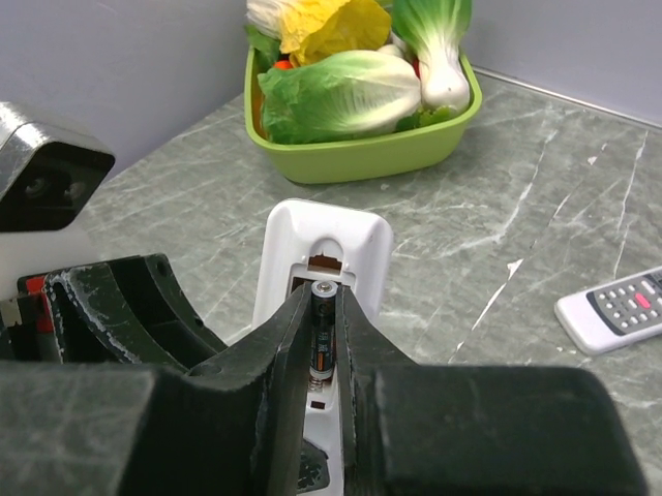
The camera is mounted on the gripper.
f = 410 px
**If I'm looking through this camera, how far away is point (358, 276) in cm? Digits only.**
15.0

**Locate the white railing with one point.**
No white railing in this image.

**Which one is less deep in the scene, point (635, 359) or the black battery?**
black battery

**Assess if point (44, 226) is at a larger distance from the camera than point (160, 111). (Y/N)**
N.

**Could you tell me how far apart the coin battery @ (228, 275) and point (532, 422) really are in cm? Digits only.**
Coin battery not found.

